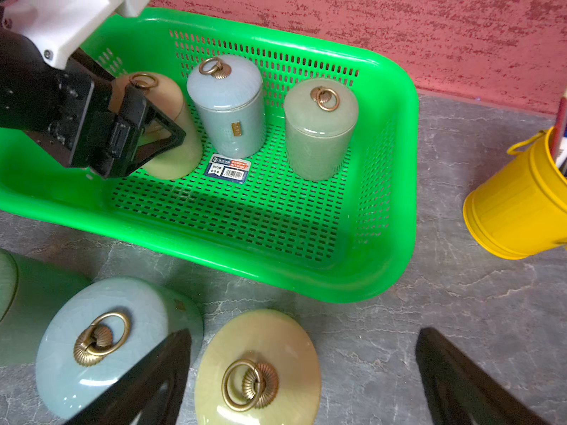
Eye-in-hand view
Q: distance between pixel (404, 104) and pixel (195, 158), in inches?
approx. 9.9 inches
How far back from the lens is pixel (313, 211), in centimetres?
approx. 29.3 centimetres
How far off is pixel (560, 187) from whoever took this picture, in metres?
approx. 0.183 metres
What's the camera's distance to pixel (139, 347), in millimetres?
approx. 161 millimetres
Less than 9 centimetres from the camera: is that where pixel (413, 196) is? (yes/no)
no
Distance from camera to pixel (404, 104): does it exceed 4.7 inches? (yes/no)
yes
